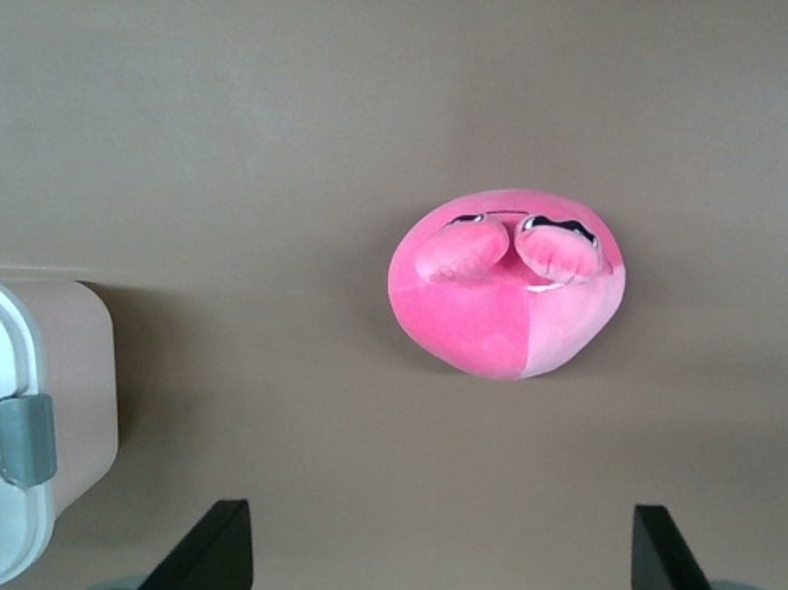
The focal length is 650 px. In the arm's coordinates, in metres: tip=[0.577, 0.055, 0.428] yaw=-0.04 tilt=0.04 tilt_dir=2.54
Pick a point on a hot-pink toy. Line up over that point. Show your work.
Hot-pink toy: at (508, 278)
Where the gripper would land: (485, 331)
Offset right in the picture ≈ 0.017 m
Offset up in the picture ≈ 0.038 m
Picture right, in the arm's axes = (cos(yaw), sin(yaw)) = (cos(-0.04), sin(-0.04)) = (0.999, -0.040)
Picture up, in the arm's axes = (-sin(yaw), cos(yaw)) = (0.040, 0.999)
Move = offset right × picture right + offset up × picture up = 0.017 × (0.999, -0.040) + 0.038 × (0.040, 0.999) = (0.019, 0.037) m
Target = tip + move = (0.577, 0.055) + (0.019, 0.037) = (0.596, 0.092) m
Distance to move = √(0.019² + 0.037²) = 0.042 m
Already lined up (within 0.02 m)? 0.042 ≥ 0.02, so no
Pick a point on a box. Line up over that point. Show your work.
Box: at (34, 400)
Where the gripper would land: (485, 331)
Offset right in the picture ≈ -0.316 m
Offset up in the picture ≈ -0.046 m
Picture right, in the arm's axes = (cos(yaw), sin(yaw)) = (cos(-0.04), sin(-0.04)) = (0.999, -0.040)
Picture up, in the arm's axes = (-sin(yaw), cos(yaw)) = (0.040, 0.999)
Move = offset right × picture right + offset up × picture up = -0.316 × (0.999, -0.040) + (-0.046) × (0.040, 0.999) = (-0.318, -0.033) m
Target = tip + move = (0.577, 0.055) + (-0.318, -0.033) = (0.259, 0.022) m
Distance to move = √((-0.318)² + (-0.033)²) = 0.320 m
Already lined up (within 0.02 m)? 0.320 ≥ 0.02, so no
